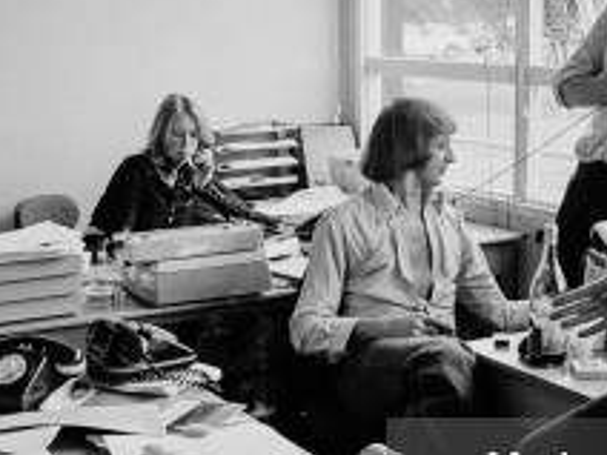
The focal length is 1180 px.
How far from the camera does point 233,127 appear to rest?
218 inches

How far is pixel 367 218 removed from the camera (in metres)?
3.27

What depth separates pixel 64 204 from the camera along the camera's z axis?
16.6ft

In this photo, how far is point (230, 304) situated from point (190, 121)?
3.28ft

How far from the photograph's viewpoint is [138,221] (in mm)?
4269

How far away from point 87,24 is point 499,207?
199 centimetres

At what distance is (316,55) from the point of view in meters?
5.88

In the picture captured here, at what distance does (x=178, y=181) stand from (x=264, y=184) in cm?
110

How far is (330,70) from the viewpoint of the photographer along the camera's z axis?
5.93 m

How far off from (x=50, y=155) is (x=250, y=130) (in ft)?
3.02

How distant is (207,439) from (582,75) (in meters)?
2.06

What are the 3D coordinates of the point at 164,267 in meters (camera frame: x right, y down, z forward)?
(-0.40, 0.12, 3.38)

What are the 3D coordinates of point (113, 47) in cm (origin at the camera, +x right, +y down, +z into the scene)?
(-87, -81, 535)

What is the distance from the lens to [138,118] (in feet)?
17.9

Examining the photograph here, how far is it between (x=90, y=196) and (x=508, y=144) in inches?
74.0

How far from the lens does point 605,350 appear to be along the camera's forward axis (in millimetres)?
3076

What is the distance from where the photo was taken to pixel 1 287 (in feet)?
10.3

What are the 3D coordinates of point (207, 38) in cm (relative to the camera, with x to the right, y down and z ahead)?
(-45, -88, 557)
